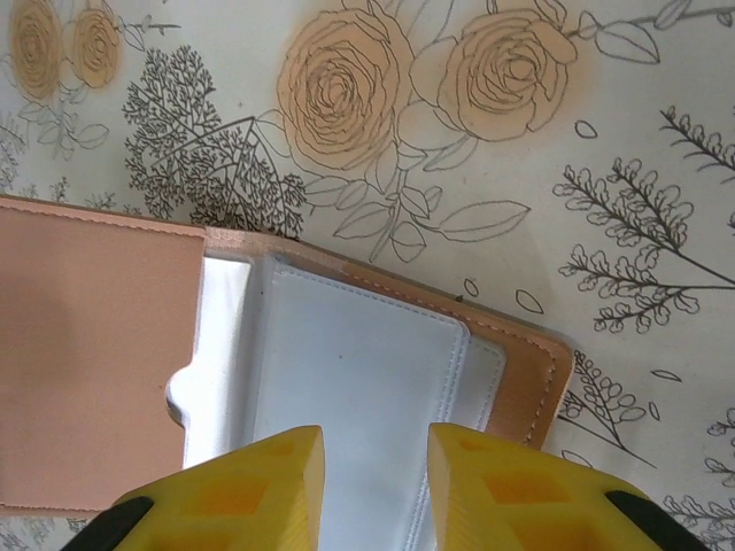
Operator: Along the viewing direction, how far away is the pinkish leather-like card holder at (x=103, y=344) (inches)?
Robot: About 5.1 in
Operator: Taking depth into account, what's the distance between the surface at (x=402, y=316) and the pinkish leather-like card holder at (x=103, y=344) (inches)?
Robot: About 3.5 in
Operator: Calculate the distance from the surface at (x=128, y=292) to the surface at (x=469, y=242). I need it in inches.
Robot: About 3.7 in
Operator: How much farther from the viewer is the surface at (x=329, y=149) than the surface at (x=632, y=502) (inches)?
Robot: About 2.2 in
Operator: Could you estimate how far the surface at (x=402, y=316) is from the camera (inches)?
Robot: About 4.3 in
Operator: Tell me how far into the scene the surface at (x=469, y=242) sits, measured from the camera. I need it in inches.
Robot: About 4.0 in
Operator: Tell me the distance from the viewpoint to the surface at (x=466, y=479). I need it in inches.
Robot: About 2.7 in
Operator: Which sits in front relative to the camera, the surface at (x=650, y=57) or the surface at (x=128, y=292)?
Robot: The surface at (x=650, y=57)
